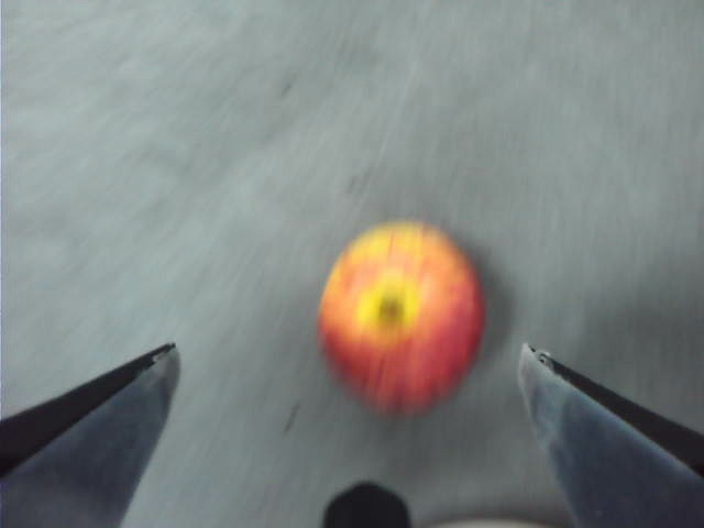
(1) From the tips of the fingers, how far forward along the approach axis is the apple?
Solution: 0.055 m
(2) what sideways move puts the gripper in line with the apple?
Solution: 0.016 m to the right
